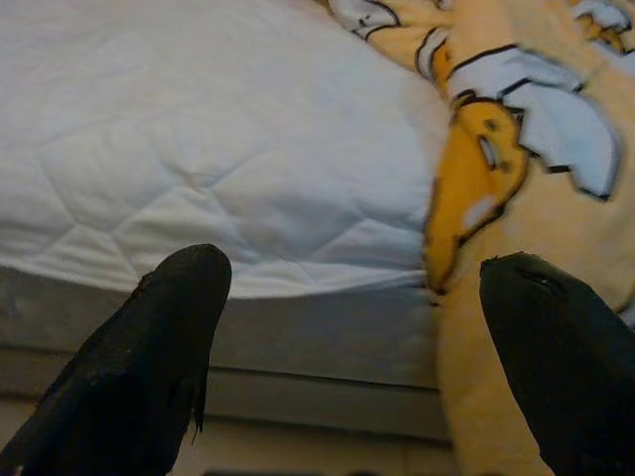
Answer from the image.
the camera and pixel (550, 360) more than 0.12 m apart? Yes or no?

No

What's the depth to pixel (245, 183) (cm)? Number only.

38.8

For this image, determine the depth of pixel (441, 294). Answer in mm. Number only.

376

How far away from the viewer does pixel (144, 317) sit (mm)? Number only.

67

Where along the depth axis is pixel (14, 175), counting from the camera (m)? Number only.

0.403

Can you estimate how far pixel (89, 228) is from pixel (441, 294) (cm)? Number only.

34.4

